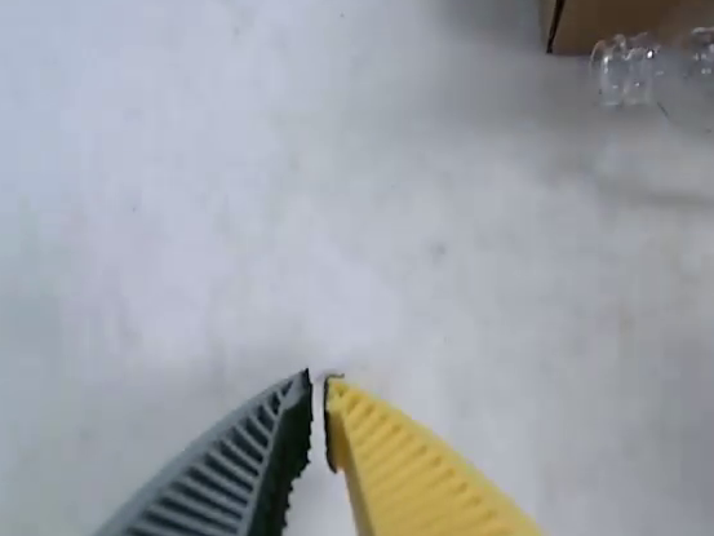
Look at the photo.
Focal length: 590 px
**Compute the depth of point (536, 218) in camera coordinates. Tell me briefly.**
Seen from the camera, point (536, 218) lies at a depth of 17.3 cm.

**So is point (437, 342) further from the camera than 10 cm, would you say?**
Yes.

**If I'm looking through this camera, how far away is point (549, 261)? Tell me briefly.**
The range from the camera to point (549, 261) is 17.0 cm.

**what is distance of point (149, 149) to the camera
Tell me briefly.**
Point (149, 149) sits 18.7 cm from the camera.

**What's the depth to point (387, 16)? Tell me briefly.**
Point (387, 16) appears at a camera distance of 19.2 cm.

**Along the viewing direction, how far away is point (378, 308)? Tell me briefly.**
From where the picture was taken, point (378, 308) is about 16.9 cm away.

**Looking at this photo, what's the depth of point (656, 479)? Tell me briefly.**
The distance between the lens and point (656, 479) is 15.4 cm.

